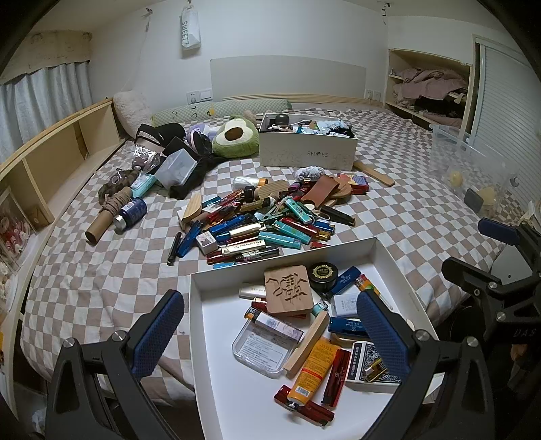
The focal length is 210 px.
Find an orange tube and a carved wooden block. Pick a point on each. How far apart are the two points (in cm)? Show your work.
Orange tube: at (313, 369), depth ≈ 20.7 cm
Carved wooden block: at (287, 291), depth ≈ 27.9 cm
Gap in the image plane ≈ 8.7 cm
Depth gap = 27.9 - 20.7 = 7.2 cm
Total distance = √(gap in the image plane² + depth gap²) = √(8.7² + 7.2²) = 11.3 cm
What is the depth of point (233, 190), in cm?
54.4
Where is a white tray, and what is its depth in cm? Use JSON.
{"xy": [216, 276], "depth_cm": 29.3}
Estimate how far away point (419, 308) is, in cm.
23.0
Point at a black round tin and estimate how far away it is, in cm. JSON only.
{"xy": [324, 273], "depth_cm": 30.1}
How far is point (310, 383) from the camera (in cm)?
19.1
